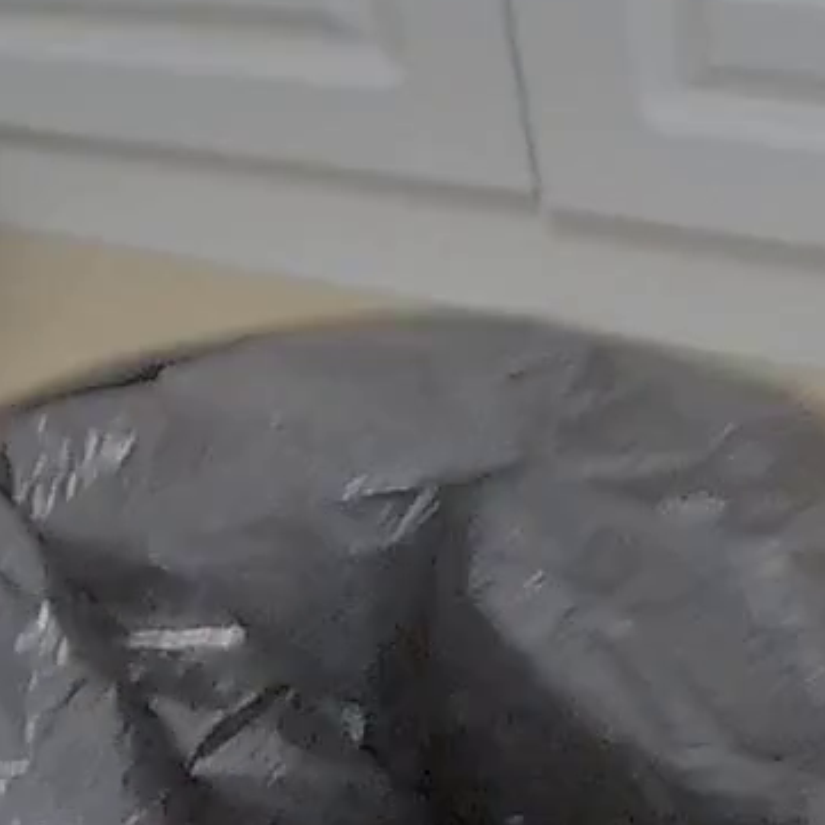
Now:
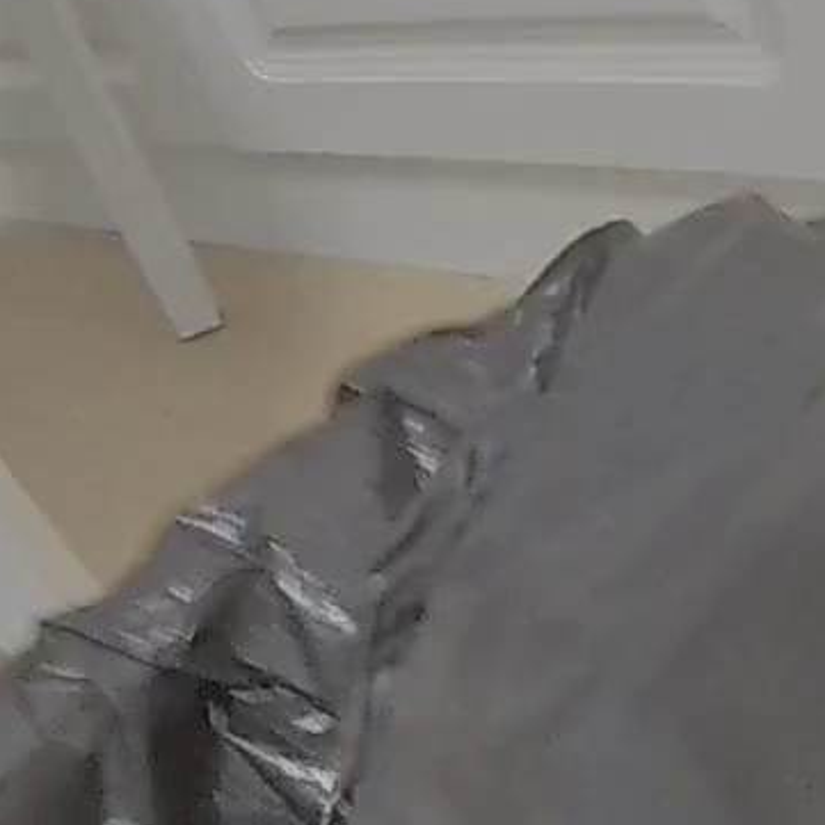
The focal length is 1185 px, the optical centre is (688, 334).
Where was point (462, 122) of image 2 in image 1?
[102, 99]
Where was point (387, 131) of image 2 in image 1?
[30, 103]
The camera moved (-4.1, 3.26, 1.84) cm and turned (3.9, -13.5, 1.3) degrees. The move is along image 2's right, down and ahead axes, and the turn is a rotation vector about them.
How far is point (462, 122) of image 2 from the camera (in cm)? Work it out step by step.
Same point in image 1: (102, 99)
Lens distortion: too large to triangulate
Depth by eye ≈ 55.4 cm
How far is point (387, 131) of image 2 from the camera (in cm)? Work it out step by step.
Same point in image 1: (30, 103)
Lens distortion: too large to triangulate
Depth by eye ≈ 58.1 cm
